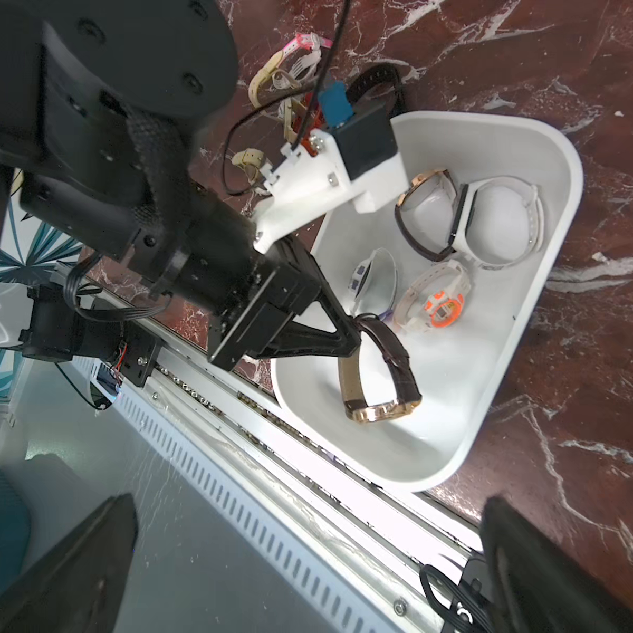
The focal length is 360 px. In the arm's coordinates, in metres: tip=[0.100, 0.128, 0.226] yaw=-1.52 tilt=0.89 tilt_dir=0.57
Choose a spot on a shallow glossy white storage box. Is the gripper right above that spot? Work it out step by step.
Shallow glossy white storage box: pixel (491, 384)
Going straight down, the gripper lands at: (449, 453)
Error right in the image ≈ 0.038 m
Error up in the image ≈ 0.042 m
Image right, in the arm's axes = (cos(yaw), sin(yaw)) = (cos(-1.52), sin(-1.52)) = (0.051, -0.999)
Image up, in the arm's axes = (-sin(yaw), cos(yaw)) = (0.999, 0.051)
Move = error right * image right + error up * image up = 0.038 * (0.051, -0.999) + 0.042 * (0.999, 0.051) = (0.044, -0.036) m
New position = tip + move = (0.100, 0.128) + (0.044, -0.036) = (0.144, 0.092) m
Length of the move = sqrt(0.044^2 + (-0.036)^2) = 0.057 m
Lined up (within 0.02 m)? 0.057 >= 0.02, so no
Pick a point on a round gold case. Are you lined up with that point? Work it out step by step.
Round gold case: pixel (387, 412)
Going straight down, the gripper lands at: (449, 453)
Error right in the image ≈ -0.023 m
Error up in the image ≈ 0.027 m
Image right, in the arm's axes = (cos(yaw), sin(yaw)) = (cos(-1.52), sin(-1.52)) = (0.051, -0.999)
Image up, in the arm's axes = (-sin(yaw), cos(yaw)) = (0.999, 0.051)
Move = error right * image right + error up * image up = -0.023 * (0.051, -0.999) + 0.027 * (0.999, 0.051) = (0.026, 0.024) m
New position = tip + move = (0.100, 0.128) + (0.026, 0.024) = (0.126, 0.152) m
Length of the move = sqrt(0.026^2 + 0.024^2) = 0.035 m
Lined up (within 0.02 m)? 0.035 >= 0.02, so no
